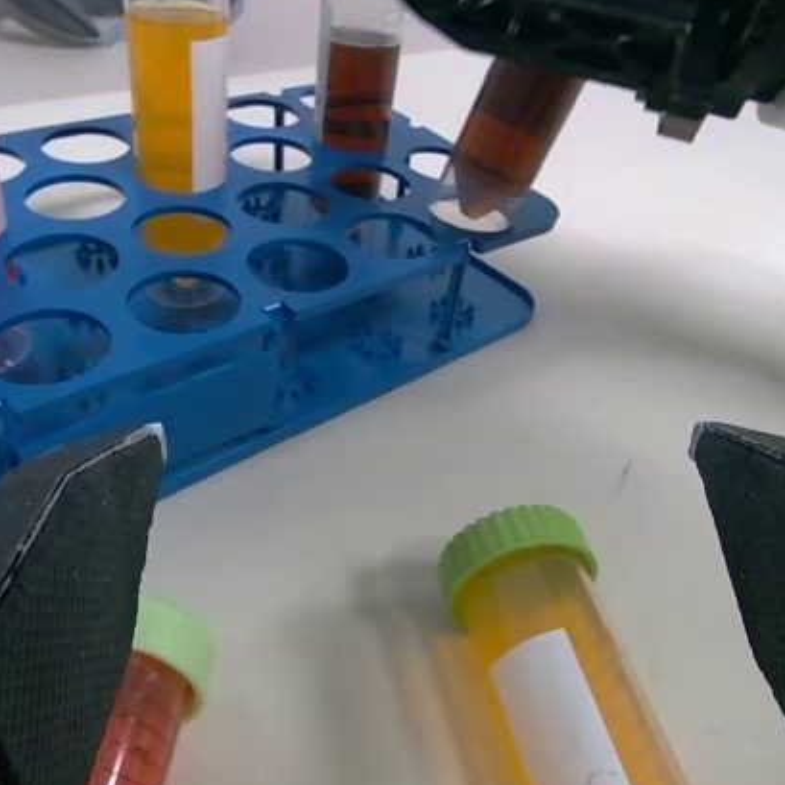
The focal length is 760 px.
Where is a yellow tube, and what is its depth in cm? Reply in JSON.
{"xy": [597, 764], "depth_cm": 12.6}
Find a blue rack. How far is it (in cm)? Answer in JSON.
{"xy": [333, 296], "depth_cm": 19.7}
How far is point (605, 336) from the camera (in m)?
0.272
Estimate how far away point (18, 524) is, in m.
0.067
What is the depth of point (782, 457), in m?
0.082
